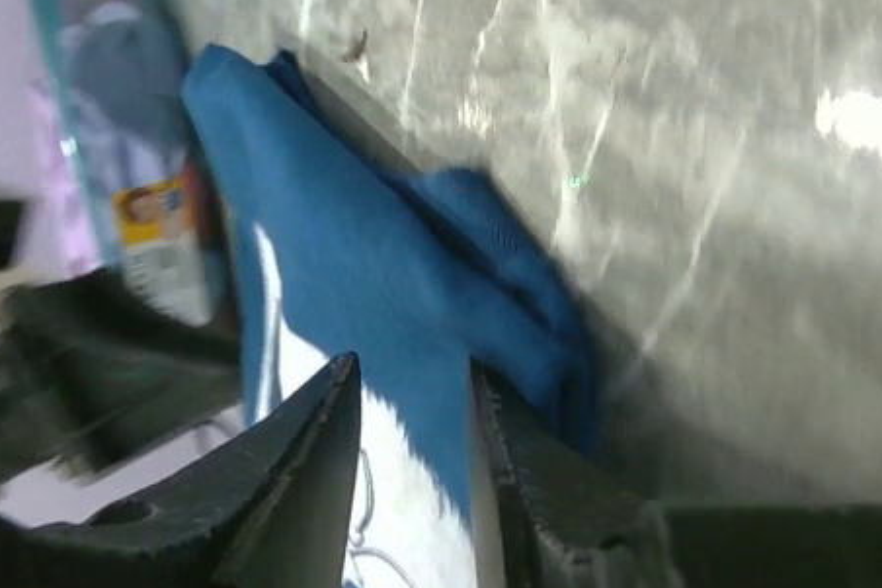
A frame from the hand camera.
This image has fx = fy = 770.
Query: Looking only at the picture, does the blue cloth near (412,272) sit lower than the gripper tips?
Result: no
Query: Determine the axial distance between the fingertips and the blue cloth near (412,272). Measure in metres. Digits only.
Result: 0.017
